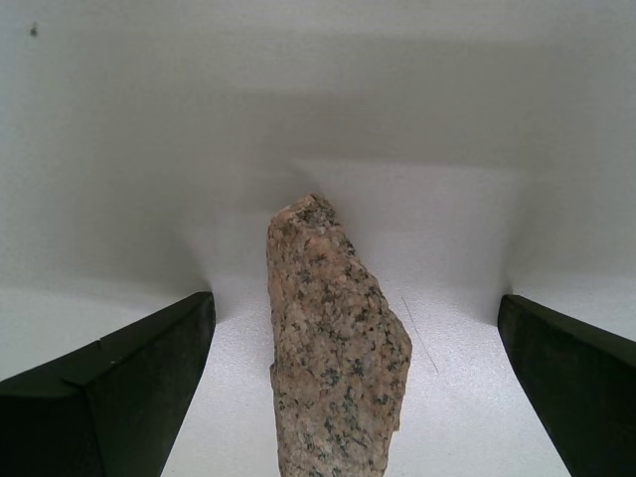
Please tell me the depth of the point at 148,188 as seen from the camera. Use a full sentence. From where the picture was taken, the point at 148,188 is about 0.10 m away.
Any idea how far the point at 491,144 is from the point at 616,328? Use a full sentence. Taking depth into account, the point at 491,144 and the point at 616,328 are 0.07 m apart.
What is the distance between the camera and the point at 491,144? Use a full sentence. The distance from the camera to the point at 491,144 is 0.10 m.
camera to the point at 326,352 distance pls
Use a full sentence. In camera coordinates, the point at 326,352 has a depth of 0.08 m.
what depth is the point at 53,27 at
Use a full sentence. Looking through the camera, the point at 53,27 is about 0.09 m away.
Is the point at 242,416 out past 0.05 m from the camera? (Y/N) Y
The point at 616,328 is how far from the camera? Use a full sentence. In this image, the depth of the point at 616,328 is roughly 0.11 m.
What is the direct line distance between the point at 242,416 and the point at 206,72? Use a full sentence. The point at 242,416 and the point at 206,72 are 0.10 m apart.
